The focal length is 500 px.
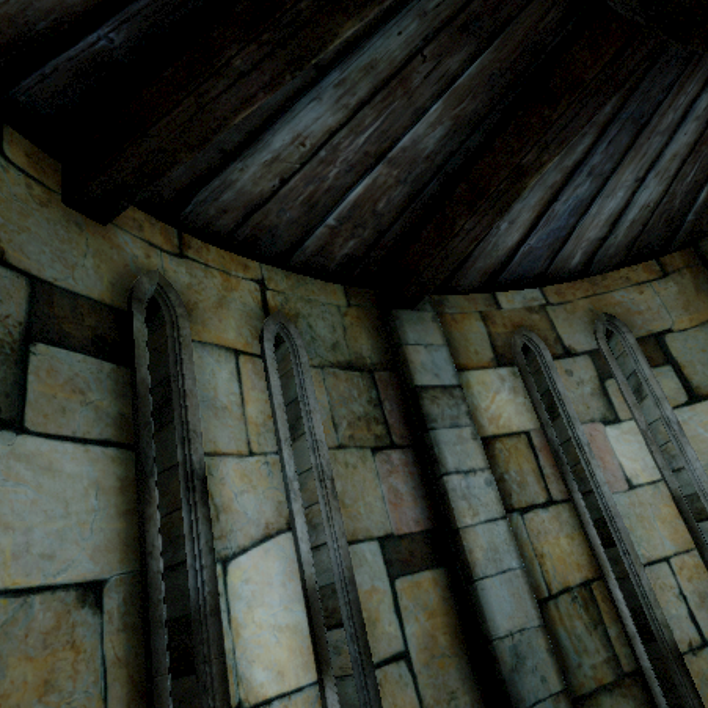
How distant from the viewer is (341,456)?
11.1 ft

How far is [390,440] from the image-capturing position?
3.71m

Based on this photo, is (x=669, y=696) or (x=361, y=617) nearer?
(x=361, y=617)

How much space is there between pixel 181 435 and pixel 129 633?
94cm

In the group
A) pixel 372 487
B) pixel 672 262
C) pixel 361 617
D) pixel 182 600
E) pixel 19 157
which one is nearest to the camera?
pixel 182 600

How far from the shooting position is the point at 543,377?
183 inches

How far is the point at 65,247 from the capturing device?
254 cm

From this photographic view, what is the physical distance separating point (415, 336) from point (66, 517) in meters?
2.89

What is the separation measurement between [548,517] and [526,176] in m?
2.60

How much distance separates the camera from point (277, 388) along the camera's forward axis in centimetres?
326

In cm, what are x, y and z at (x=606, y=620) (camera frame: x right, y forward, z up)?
(191, 363, -201)

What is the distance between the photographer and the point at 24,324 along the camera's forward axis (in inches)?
84.9

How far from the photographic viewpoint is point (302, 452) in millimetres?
3298

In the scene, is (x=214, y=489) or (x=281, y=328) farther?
(x=281, y=328)

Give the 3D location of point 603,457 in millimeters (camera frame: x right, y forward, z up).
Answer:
(2203, 4292, -914)

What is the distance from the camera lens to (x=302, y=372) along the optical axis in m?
3.50

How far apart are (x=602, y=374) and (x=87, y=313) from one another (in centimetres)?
428

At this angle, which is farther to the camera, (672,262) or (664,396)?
(672,262)

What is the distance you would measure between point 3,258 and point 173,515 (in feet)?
4.45

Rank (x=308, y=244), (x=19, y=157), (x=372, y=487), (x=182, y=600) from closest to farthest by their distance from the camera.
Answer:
1. (x=182, y=600)
2. (x=19, y=157)
3. (x=372, y=487)
4. (x=308, y=244)

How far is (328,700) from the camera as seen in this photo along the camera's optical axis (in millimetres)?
2470

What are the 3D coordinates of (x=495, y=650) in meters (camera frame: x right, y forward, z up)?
(0.91, 3.13, -1.91)

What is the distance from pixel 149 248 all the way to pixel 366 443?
1.89 metres
